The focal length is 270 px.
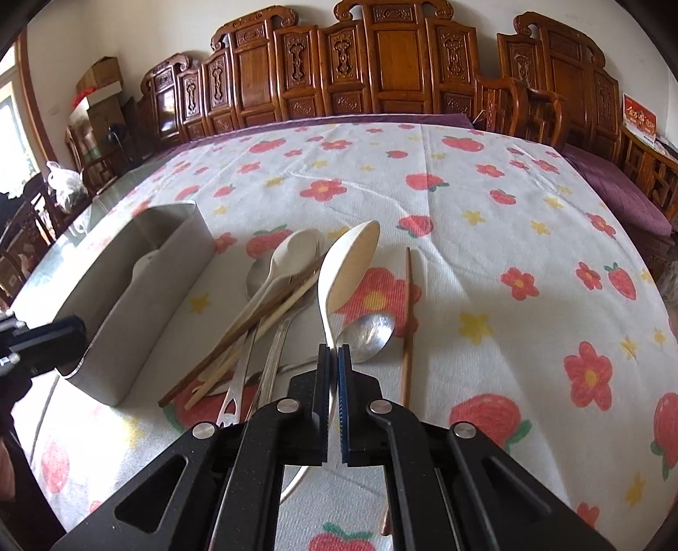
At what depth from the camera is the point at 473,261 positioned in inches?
8.16

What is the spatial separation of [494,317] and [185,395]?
0.747 feet

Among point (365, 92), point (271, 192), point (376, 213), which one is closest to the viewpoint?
point (376, 213)

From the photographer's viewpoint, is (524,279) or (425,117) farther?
(425,117)

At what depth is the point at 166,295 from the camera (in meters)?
0.199

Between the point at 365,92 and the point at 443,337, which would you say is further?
the point at 365,92

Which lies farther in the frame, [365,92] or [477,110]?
[365,92]

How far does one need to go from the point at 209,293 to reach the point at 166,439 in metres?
0.132

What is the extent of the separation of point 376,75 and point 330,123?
0.331 meters

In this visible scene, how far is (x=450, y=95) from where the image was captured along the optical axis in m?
0.882

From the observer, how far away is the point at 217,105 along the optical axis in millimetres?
1167

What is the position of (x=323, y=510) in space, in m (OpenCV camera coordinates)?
(-0.007, 0.122, 0.100)

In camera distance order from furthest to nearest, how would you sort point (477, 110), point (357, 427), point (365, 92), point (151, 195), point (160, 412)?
point (365, 92) → point (477, 110) → point (151, 195) → point (160, 412) → point (357, 427)

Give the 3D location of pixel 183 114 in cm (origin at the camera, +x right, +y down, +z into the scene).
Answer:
(-95.0, -101.0, 123.4)

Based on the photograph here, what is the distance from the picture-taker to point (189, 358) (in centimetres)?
17.5

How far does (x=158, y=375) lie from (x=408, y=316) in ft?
0.644

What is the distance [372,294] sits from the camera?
0.198 metres

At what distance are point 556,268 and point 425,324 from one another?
0.488 ft

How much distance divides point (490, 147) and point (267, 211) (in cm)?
40.2

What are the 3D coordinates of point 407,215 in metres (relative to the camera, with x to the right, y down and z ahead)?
(0.069, -0.061, 0.262)

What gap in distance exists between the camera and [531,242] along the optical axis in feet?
0.707

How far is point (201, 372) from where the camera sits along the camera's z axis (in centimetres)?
16.5

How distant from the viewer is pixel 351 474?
11.4 cm
